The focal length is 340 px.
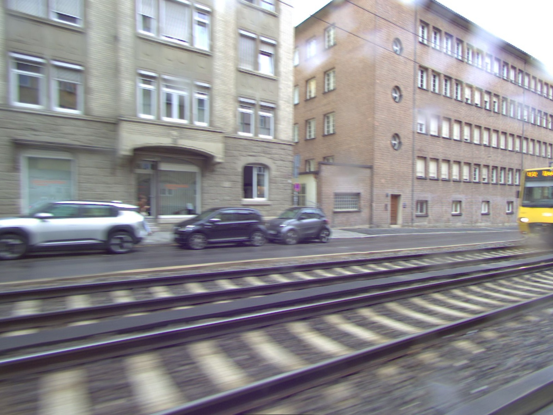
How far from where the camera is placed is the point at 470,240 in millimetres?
14856

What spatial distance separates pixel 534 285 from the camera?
7.44 metres

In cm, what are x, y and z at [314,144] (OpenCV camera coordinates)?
(320, -512, 2864)

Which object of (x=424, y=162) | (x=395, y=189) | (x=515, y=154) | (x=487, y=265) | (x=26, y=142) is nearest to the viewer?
(x=487, y=265)

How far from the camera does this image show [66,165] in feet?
46.8

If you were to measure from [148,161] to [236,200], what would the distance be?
4.65 metres

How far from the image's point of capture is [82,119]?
14.0 m

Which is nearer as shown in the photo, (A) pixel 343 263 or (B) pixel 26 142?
(A) pixel 343 263

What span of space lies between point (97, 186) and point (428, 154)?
23686 millimetres

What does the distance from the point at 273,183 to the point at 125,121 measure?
8202 millimetres

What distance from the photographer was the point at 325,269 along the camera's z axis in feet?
28.1

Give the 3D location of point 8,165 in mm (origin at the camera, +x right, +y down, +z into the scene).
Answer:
(-9857, -1466, 12658)

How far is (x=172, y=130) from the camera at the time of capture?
1511 cm

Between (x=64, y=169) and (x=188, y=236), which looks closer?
(x=188, y=236)

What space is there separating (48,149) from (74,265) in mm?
6232

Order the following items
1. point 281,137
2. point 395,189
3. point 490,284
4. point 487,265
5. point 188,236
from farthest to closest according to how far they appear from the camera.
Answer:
point 395,189 > point 281,137 > point 188,236 > point 487,265 > point 490,284

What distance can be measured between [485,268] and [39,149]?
15822 millimetres

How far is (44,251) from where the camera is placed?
981cm

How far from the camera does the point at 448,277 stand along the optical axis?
765cm

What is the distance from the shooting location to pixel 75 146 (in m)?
13.9

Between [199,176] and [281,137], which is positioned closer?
[199,176]

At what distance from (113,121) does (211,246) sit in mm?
7185

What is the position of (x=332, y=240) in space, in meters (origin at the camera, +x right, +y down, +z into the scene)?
(2.52, 1.42, 15.31)
